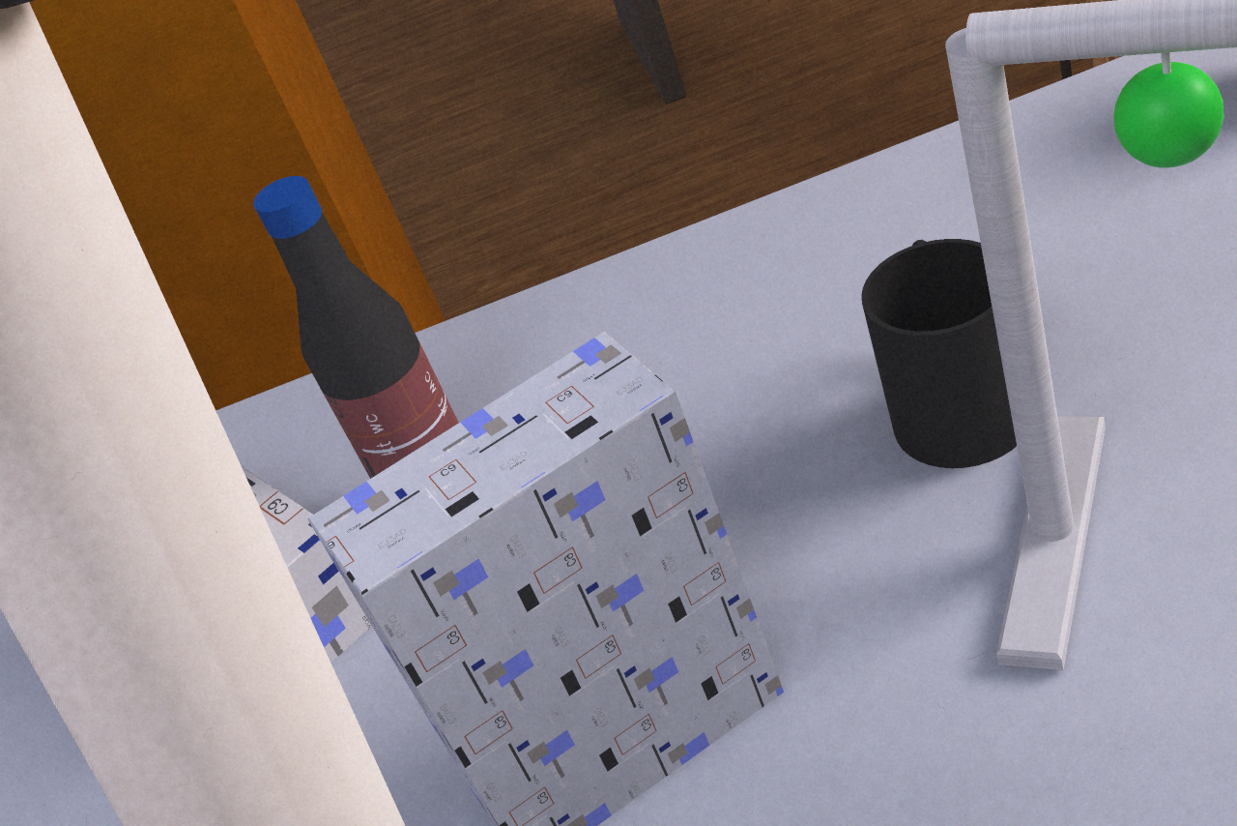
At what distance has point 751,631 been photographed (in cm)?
74.1

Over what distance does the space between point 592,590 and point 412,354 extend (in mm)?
239

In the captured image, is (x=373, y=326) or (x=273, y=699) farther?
(x=373, y=326)

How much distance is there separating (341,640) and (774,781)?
27.0 centimetres

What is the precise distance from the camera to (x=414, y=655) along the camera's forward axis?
64.1cm

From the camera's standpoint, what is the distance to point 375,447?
2.892 ft

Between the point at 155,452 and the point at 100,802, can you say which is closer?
the point at 155,452

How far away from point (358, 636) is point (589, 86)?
90.91 inches

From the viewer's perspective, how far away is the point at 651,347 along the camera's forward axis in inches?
39.52

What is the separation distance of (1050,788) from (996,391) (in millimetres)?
216

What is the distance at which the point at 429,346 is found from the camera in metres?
1.075

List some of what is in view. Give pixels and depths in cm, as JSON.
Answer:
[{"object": "ball", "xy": [1168, 115], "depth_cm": 58.9}, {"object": "bottle", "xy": [354, 336], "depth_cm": 83.7}]

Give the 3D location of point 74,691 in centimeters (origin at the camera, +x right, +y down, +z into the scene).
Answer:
(-13.8, 7.1, 40.3)

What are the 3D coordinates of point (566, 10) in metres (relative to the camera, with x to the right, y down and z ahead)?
(-0.109, -0.845, 3.334)

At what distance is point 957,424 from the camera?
82.9cm

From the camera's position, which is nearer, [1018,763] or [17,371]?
[17,371]

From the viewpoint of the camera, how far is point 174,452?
38.7 centimetres

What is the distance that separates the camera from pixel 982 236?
66.7cm
